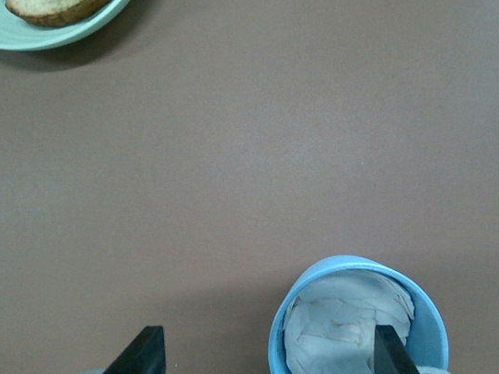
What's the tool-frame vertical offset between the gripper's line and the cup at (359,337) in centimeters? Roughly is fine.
1 cm down
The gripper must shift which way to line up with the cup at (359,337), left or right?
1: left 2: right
2
